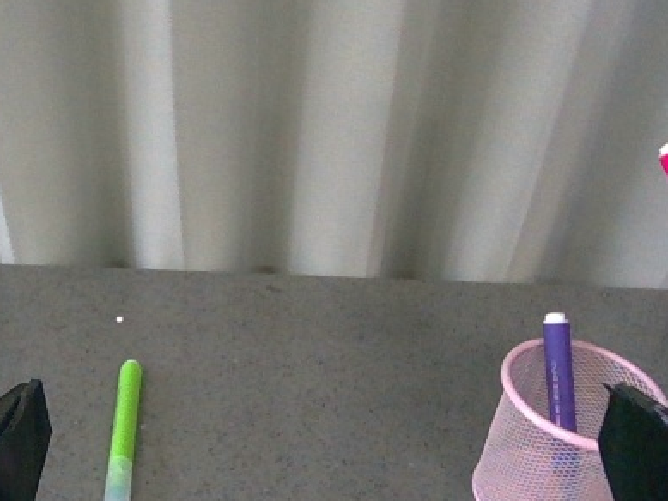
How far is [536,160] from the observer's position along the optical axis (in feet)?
1.997

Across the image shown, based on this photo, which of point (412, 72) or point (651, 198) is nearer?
point (412, 72)

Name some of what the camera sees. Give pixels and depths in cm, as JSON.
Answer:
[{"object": "purple pen", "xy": [557, 369], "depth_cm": 41.3}, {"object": "cup", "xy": [557, 455], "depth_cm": 37.4}]

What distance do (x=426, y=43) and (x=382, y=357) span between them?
261 millimetres

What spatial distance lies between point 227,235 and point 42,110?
201 mm

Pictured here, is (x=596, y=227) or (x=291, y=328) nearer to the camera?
(x=291, y=328)

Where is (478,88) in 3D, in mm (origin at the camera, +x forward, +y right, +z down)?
(607, 122, -139)

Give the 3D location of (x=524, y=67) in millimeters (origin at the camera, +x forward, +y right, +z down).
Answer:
(575, 152, -147)

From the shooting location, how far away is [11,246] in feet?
2.005

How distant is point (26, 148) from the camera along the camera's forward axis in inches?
22.41

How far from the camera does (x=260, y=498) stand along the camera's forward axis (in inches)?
16.70

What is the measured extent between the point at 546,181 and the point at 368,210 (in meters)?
0.160

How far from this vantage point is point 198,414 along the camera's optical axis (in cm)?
48.1

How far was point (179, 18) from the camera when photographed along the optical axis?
1.677 feet

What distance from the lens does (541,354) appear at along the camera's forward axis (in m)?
0.429

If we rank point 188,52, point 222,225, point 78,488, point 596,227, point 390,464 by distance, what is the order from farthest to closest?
point 596,227
point 222,225
point 188,52
point 390,464
point 78,488

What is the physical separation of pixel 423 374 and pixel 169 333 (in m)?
0.209

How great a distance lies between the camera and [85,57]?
56.1cm
